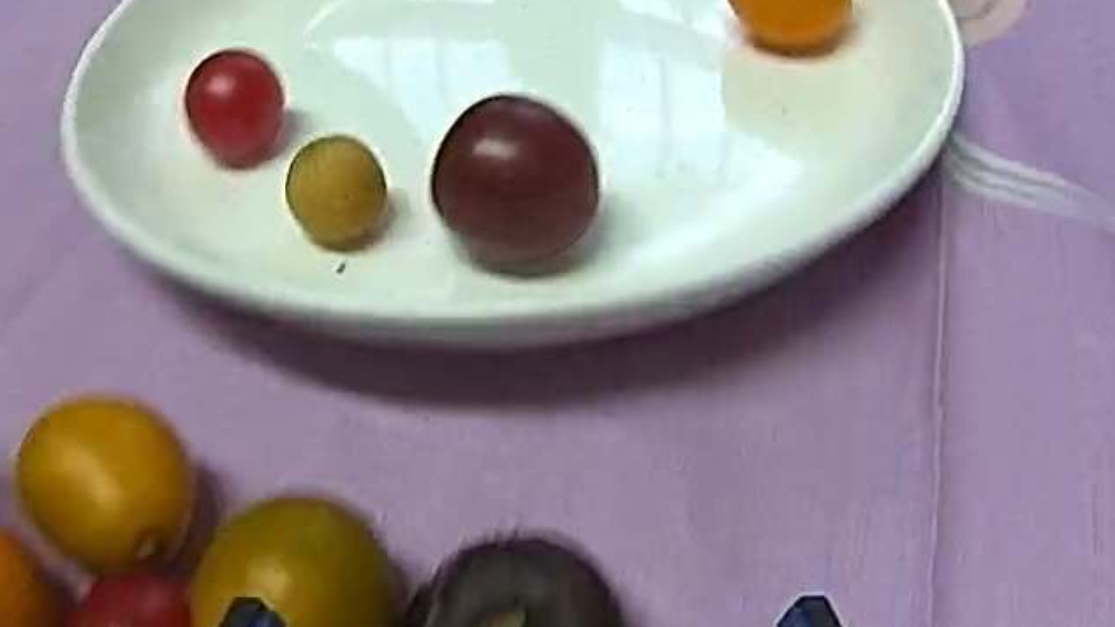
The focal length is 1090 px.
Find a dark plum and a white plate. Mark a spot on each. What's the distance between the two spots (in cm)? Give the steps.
Dark plum: at (515, 182), depth ≈ 24.1 cm
White plate: at (721, 175), depth ≈ 28.3 cm
Difference in the image plane ≈ 5.5 cm
Depth difference = 28.3 - 24.1 = 4.2 cm
Distance = √(difference in the image plane² + depth difference²) = √(5.5² + 4.2²) = 6.9 cm
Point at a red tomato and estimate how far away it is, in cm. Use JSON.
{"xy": [235, 106], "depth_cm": 28.7}
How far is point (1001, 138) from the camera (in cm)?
27.8
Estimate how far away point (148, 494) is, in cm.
19.8
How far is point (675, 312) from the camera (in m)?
0.225
